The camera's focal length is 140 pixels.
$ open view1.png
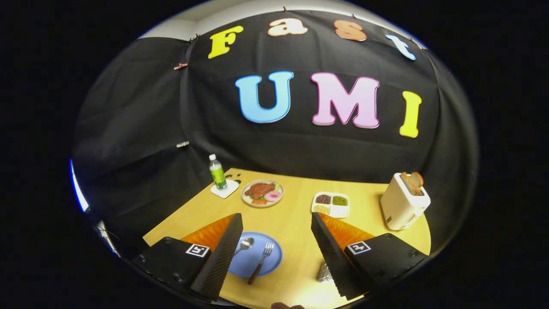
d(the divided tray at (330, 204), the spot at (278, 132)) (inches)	19.8
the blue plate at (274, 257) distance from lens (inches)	12.5
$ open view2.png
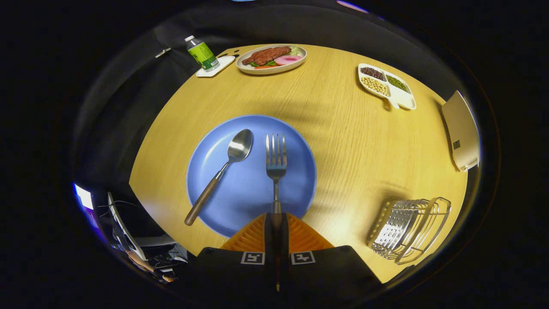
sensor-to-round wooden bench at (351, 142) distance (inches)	8.0
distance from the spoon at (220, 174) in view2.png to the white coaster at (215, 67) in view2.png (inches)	17.3
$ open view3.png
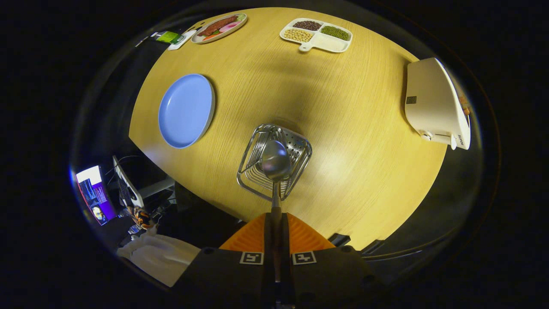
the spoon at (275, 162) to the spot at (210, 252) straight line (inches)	4.8
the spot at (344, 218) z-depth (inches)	10.4
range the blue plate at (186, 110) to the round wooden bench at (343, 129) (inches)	14.3
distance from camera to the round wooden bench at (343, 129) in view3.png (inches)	9.1
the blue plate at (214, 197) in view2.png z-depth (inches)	8.2
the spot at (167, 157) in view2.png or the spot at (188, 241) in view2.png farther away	spot at (167, 157) in view2.png
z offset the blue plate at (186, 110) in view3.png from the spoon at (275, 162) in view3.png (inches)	4.7
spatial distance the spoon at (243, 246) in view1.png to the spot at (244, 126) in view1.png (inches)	28.1
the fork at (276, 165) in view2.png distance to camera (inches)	7.2
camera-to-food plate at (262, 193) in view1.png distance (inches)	25.0
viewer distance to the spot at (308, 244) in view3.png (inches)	3.2
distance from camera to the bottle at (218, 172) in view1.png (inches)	25.4
